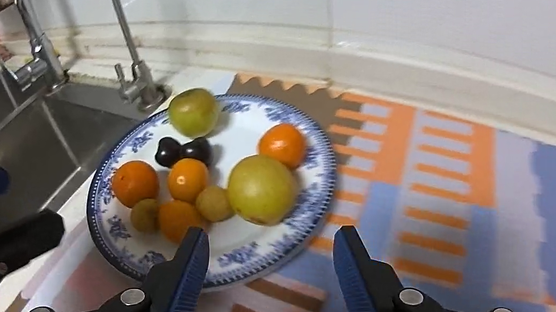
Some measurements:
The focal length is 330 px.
1. Is the green fruit at pixel (261, 186) thinner than 8 cm in width?
1. Yes
2. No
1
2. As the image shows it, is the green fruit at pixel (261, 186) left or right of the faucet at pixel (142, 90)?
1. left
2. right
2
3. If you use the plate at pixel (243, 251) as a reference, is the faucet on the left or the right in the photo?
1. right
2. left
2
4. In the image, to move the faucet to the plate at pixel (243, 251), is the direction down or up?
1. down
2. up
1
5. For reaching the faucet, does the green fruit at pixel (261, 186) go up or down in the picture?
1. down
2. up
2
6. Against the green fruit at pixel (261, 186), is the faucet farther from or nearer to the camera? Choose farther or closer.
1. farther
2. closer
1
7. To reach the faucet in this image, which way should the yellow-green fruit at pixel (213, 206) go vertically?
1. up
2. down
1
8. which direction in depth does the yellow-green fruit at pixel (213, 206) travel to get to the faucet: farther from the camera or closer to it?
1. closer
2. farther
2
